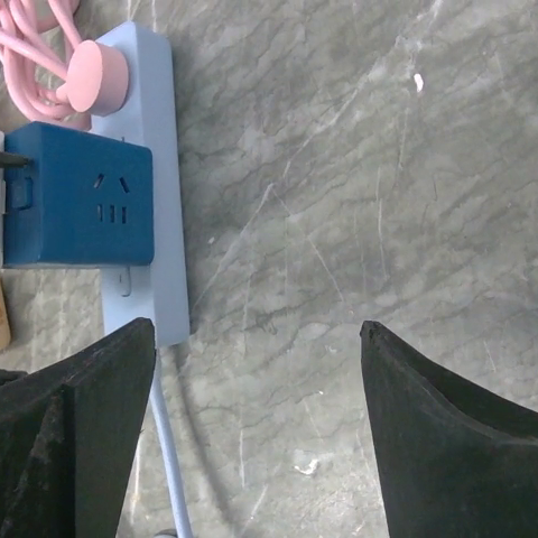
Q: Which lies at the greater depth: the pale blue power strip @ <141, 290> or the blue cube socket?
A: the pale blue power strip
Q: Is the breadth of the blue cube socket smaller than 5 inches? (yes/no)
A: yes
